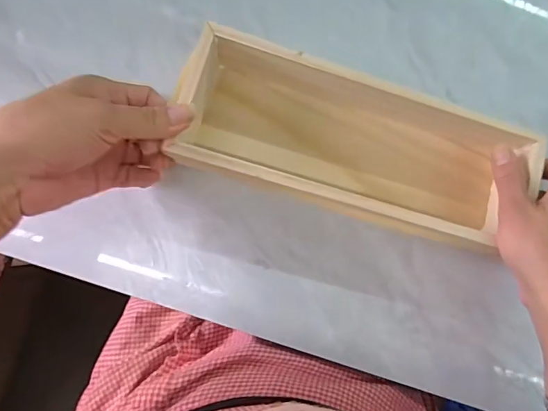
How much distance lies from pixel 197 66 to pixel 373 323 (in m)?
0.25

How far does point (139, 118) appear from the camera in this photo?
0.29 meters

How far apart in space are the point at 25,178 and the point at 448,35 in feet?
1.18

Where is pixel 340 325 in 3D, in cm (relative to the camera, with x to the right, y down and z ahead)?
(5.8, 10.4, 37.3)

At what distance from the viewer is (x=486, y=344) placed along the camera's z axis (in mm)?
377

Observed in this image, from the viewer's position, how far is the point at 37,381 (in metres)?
1.06

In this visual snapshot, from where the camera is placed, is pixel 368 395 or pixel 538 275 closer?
pixel 538 275

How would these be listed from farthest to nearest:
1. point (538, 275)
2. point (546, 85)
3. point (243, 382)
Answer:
point (546, 85) → point (243, 382) → point (538, 275)

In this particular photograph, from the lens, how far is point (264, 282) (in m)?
0.37

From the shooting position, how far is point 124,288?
14.42 inches

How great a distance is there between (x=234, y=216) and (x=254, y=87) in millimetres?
113

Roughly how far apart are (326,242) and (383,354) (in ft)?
0.35

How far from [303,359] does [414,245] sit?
5.42 inches

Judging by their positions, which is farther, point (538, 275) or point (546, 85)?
point (546, 85)

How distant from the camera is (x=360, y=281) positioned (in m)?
0.38

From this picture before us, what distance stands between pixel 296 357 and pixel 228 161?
0.581ft

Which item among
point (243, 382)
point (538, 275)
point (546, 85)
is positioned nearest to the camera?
point (538, 275)

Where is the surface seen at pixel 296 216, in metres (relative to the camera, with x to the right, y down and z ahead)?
(0.021, 0.010, 0.378)

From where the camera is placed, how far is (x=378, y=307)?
1.226ft

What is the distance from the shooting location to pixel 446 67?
1.281 ft

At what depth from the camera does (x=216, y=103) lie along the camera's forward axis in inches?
14.80

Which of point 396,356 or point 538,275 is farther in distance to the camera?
point 396,356

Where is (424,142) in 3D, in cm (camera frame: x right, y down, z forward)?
(13.5, -5.6, 37.7)
